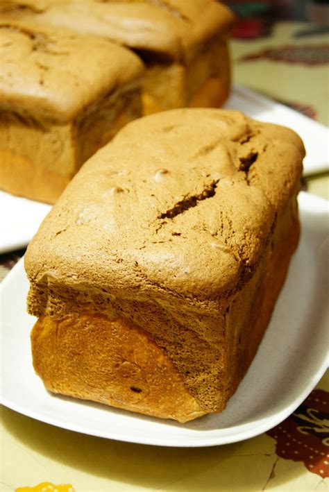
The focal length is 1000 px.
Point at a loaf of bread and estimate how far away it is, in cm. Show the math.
Pixel: (166, 264)
Edges: (86, 397), (250, 119)
Apparent size = √((250 - 86)² + (397 - 119)²) = 323 px
Real size ≈ 16.0 cm
Distance = focal length · real size / apparent size = 1000 · 16.0 / 323 = 49.5 cm
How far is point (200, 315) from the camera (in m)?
0.471
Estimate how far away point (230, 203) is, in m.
0.508
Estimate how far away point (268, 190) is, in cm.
53.4
